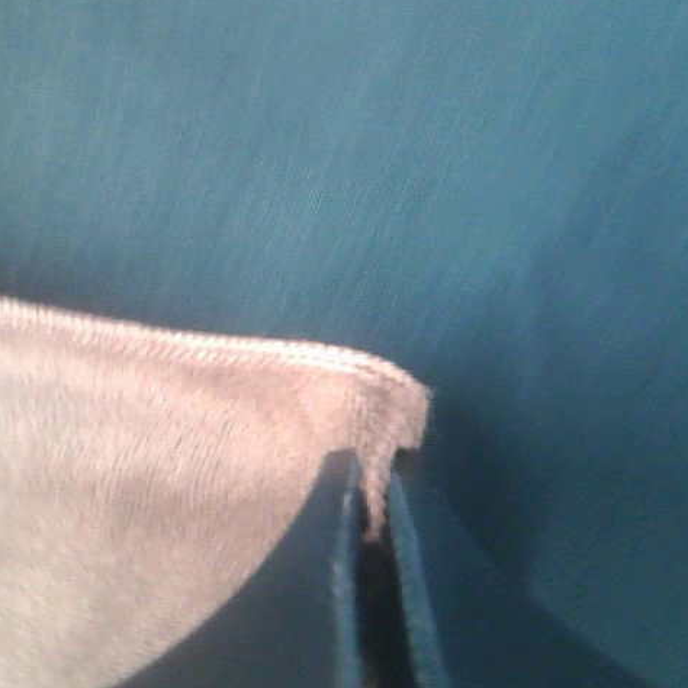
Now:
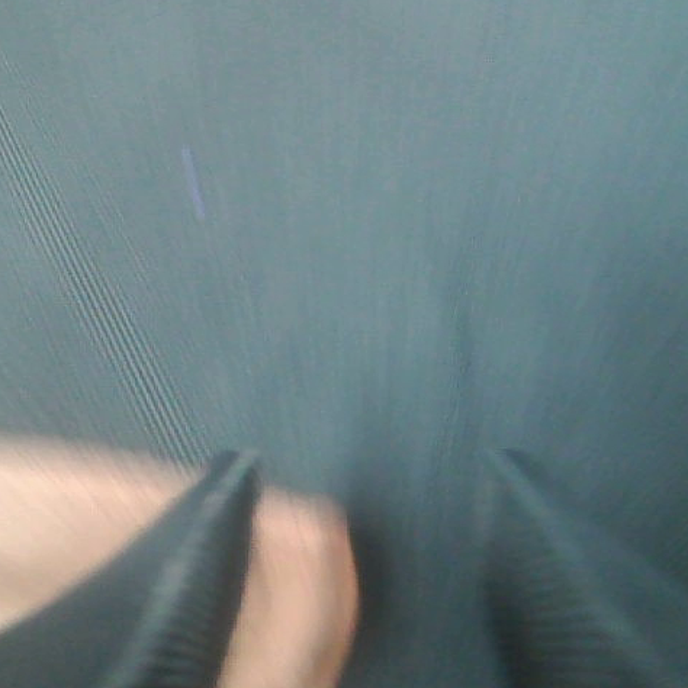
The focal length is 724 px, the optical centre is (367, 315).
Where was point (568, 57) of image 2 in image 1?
out of view
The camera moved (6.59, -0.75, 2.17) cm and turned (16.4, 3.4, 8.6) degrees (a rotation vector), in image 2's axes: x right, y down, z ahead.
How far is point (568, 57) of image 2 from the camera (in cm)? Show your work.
Same point in image 1: out of view, so can't triangulate
Estimated depth ≈ 27.3 cm
